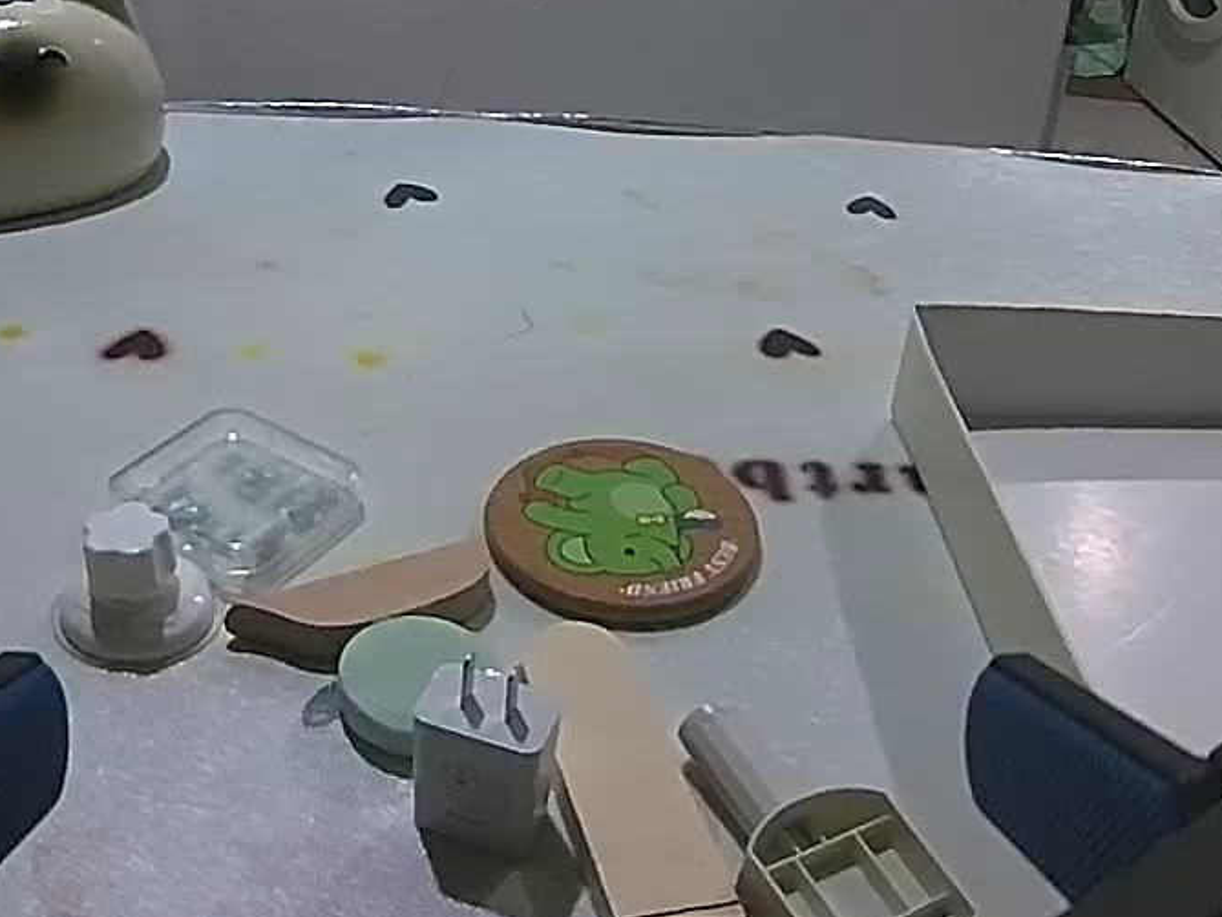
If a card slides sideways across the lens and the tan flat stick near column 634, row 808 is still visible after the cat-shaped ceramic jar near column 4, row 108 is hidden, which side did the card come from, left or right?
A: right B: left
=> B: left
If the wrist camera were aimed at the brown wedge near column 360, row 592, which way should it pan to aim at the white knob near column 132, row 583, left or right?
A: left B: right
=> A: left
From the middle of the image, which direction, right or left, should a sideways sweep go so that it reaches the border having never met the white knob near column 132, row 583?
A: right B: left
=> A: right
A mislabeled point sits on the tan flat stick near column 634, row 808 although it was supposed to mark the brown wedge near column 360, row 592. Is the mistake an offset to the left or right?
A: right B: left
=> A: right
Should the operator aim the camera further right or left to frame the cat-shaped ceramic jar near column 4, row 108 in the middle?
A: left B: right
=> A: left
